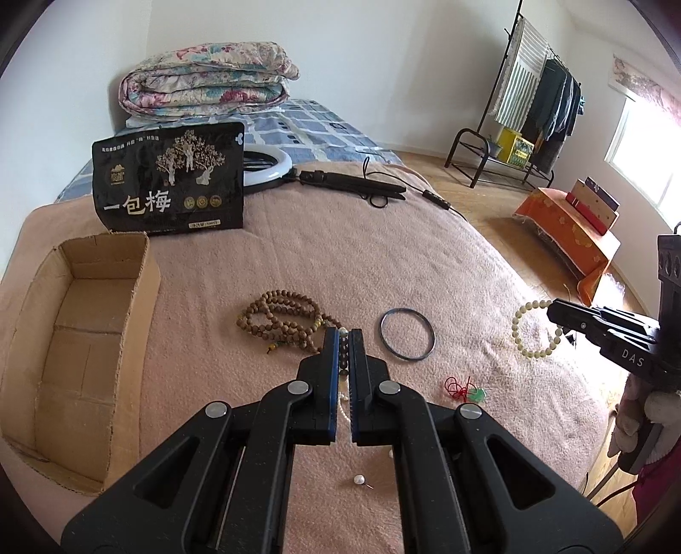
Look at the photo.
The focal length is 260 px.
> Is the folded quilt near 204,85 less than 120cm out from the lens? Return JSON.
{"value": true}
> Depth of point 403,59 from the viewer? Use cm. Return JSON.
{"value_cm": 132}
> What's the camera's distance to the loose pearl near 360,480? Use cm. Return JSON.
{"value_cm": 16}
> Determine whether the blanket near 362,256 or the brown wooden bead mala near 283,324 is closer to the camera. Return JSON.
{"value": "brown wooden bead mala"}
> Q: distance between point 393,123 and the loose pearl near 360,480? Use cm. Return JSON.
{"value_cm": 200}
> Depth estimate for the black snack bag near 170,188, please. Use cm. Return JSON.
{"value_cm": 29}
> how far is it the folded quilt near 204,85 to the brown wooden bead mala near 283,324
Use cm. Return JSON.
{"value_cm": 102}
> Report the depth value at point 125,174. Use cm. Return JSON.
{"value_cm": 25}
